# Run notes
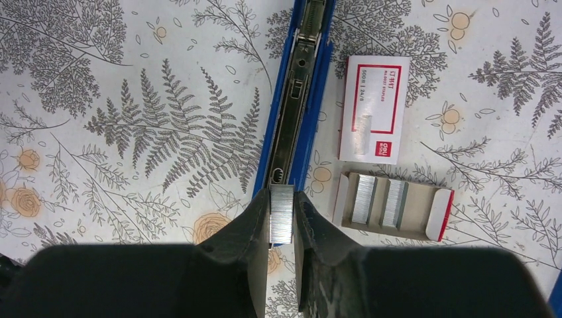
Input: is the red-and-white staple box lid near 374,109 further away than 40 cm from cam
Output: No.
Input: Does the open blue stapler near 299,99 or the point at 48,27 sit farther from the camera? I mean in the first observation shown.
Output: My answer is the point at 48,27.
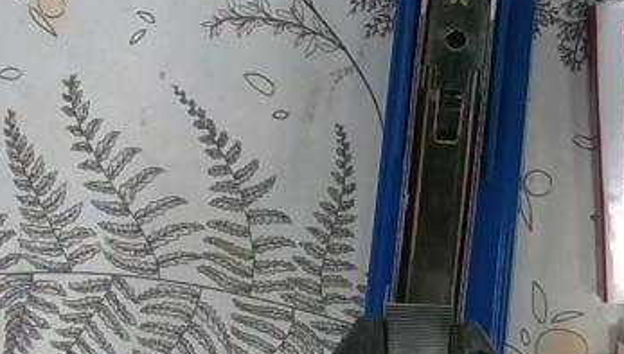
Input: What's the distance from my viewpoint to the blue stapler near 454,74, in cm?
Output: Approximately 15.7 cm.
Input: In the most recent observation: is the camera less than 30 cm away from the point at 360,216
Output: Yes.
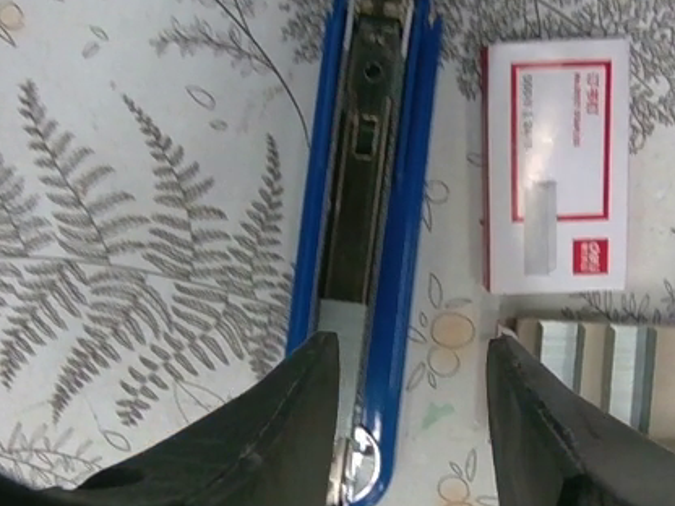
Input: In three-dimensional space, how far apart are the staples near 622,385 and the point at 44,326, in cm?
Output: About 17.4 cm.
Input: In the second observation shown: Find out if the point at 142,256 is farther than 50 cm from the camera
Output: No.
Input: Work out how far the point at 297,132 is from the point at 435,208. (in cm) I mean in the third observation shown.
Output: The distance is about 4.5 cm.
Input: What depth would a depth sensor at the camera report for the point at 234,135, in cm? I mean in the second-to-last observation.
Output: 20.2 cm, roughly.
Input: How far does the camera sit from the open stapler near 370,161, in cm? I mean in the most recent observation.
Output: Looks like 17.7 cm.
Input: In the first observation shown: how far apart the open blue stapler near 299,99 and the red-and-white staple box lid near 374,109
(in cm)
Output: 5.0 cm
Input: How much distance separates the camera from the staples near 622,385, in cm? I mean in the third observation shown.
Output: 19.6 cm, roughly.
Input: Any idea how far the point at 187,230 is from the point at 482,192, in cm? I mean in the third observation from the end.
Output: ~22.0 cm
